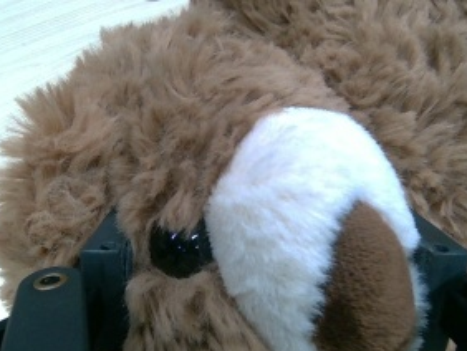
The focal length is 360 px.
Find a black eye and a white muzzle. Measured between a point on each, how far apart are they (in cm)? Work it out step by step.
Black eye: at (179, 250), depth ~ 8.4 cm
White muzzle: at (305, 224), depth ~ 7.3 cm
Offset in the image plane ~ 2.8 cm
Depth offset = 8.4 - 7.3 = 1.1 cm
Straight-line distance = sqrt(offset in the image plane**2 + depth offset**2) = sqrt(2.8**2 + 1.1**2) = 3.0 cm
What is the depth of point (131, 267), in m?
0.084
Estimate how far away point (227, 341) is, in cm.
7.5
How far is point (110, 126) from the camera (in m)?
0.098
